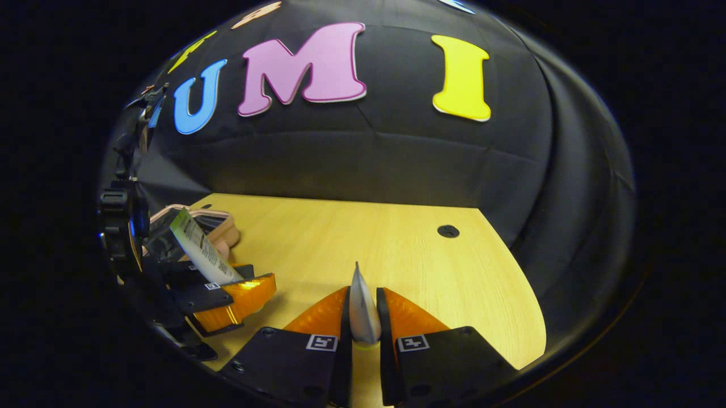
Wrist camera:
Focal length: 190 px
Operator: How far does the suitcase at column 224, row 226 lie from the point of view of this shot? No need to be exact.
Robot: Its depth is about 310 mm.
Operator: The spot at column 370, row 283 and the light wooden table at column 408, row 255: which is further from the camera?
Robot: I'd go with the light wooden table at column 408, row 255.
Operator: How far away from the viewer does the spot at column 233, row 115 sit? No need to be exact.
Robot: I'd say 359 mm.
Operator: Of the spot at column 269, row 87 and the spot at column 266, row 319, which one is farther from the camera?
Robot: The spot at column 269, row 87, I'd say.
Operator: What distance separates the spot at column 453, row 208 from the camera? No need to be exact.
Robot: Depth: 498 mm.
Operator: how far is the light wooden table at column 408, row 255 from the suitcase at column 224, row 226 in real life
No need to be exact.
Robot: roughly 397 mm
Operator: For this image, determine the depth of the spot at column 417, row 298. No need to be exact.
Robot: The spot at column 417, row 298 sits about 237 mm away.
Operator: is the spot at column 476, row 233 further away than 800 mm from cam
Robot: No
